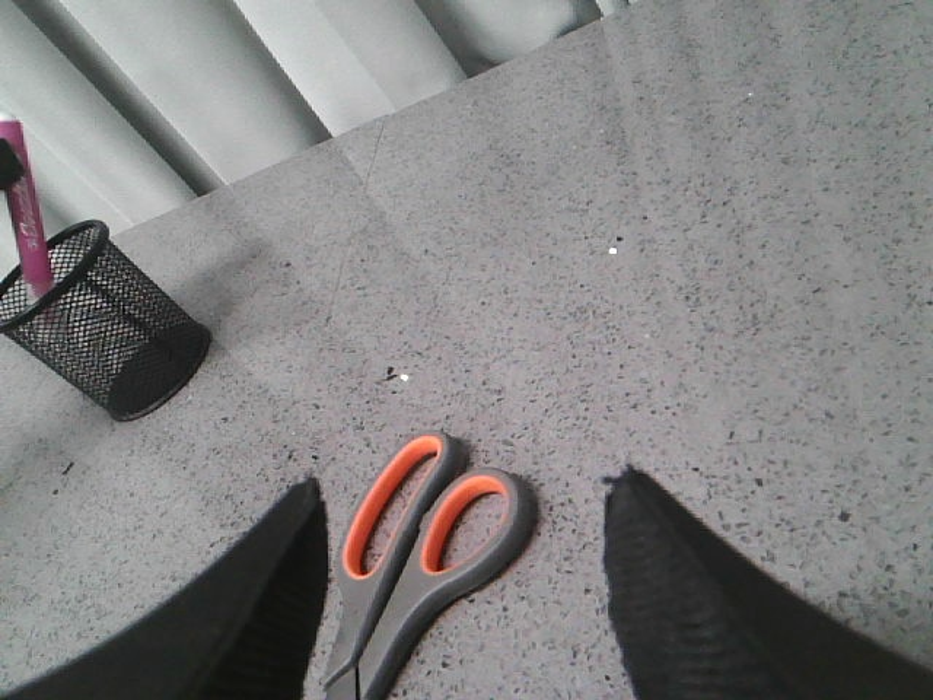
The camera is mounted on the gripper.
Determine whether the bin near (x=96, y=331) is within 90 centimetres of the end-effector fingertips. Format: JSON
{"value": true}

